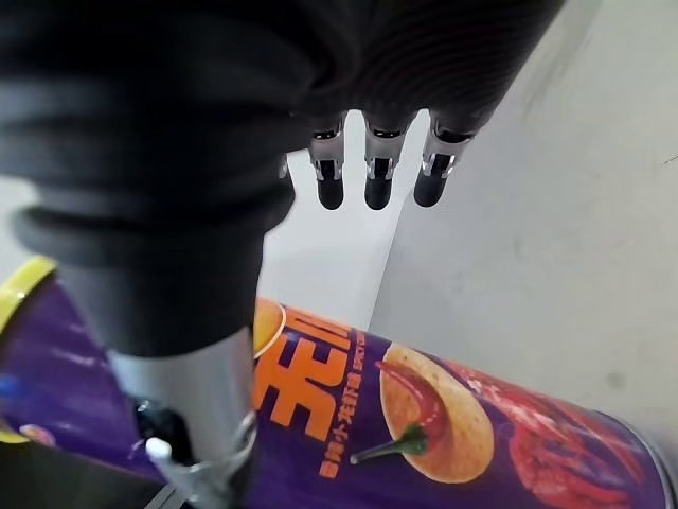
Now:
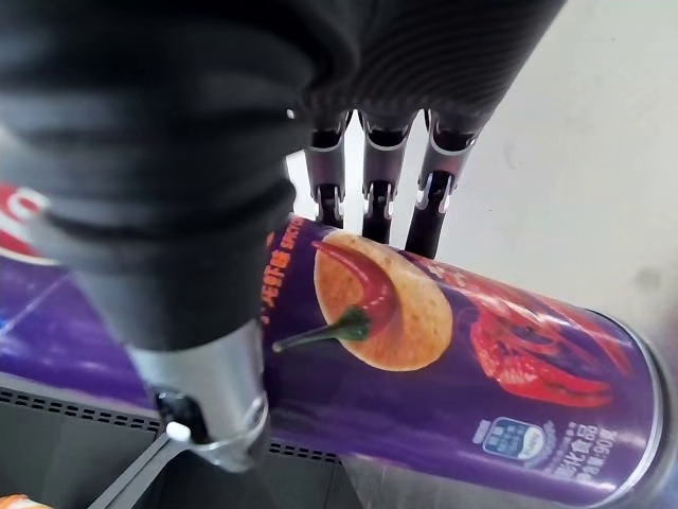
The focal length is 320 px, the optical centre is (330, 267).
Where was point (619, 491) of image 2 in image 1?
out of view
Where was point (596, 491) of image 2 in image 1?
out of view
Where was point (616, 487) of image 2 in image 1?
out of view
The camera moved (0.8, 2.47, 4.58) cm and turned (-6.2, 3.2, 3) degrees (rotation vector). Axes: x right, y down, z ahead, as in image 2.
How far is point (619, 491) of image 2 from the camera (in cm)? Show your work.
Same point in image 1: out of view, so can't triangulate
Depth by eye ≈ 9.2 cm
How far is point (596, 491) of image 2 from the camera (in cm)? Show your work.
Same point in image 1: out of view, so can't triangulate
Depth by eye ≈ 9.2 cm
